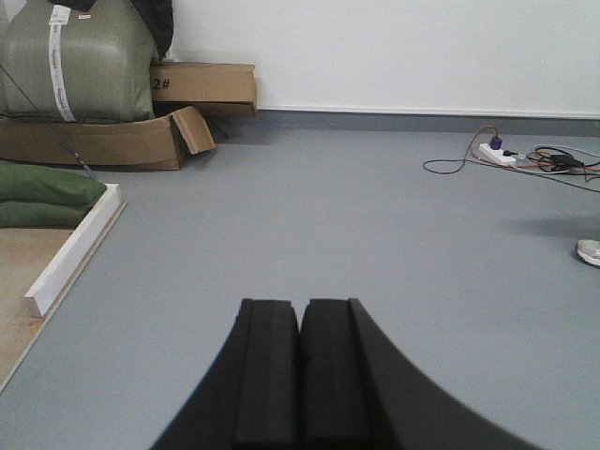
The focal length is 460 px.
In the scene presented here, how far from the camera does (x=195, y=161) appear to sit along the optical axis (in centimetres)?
224.6

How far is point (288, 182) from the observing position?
2085mm

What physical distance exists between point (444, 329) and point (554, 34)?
1.76m

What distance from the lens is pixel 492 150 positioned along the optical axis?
92.74 inches

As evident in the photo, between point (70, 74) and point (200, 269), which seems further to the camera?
point (70, 74)

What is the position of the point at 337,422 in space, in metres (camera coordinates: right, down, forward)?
(0.007, 0.042, 0.091)

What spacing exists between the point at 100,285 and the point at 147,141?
2.591 ft

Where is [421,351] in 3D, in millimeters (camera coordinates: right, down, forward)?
(329, 389, 1272)

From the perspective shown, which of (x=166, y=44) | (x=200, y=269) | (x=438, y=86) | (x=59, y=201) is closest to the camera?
(x=200, y=269)

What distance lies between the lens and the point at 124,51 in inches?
77.52

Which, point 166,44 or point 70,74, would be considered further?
point 166,44

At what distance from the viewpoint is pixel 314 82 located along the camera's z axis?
249.8cm

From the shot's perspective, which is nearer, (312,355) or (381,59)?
(312,355)

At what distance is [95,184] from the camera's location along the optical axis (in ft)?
5.70

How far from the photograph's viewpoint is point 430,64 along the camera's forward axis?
2416 millimetres

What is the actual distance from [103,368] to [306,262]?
0.69 m

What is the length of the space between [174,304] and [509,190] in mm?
1495

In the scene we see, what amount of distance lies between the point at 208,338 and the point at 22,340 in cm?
49.3

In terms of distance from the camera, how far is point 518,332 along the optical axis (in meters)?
1.34

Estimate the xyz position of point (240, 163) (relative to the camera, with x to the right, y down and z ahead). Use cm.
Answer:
(-28.9, -21.7, 224.3)

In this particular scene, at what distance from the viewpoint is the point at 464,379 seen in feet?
3.93

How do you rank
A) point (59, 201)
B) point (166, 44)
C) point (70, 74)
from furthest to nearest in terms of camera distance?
1. point (166, 44)
2. point (70, 74)
3. point (59, 201)

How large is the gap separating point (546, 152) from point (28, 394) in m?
2.42
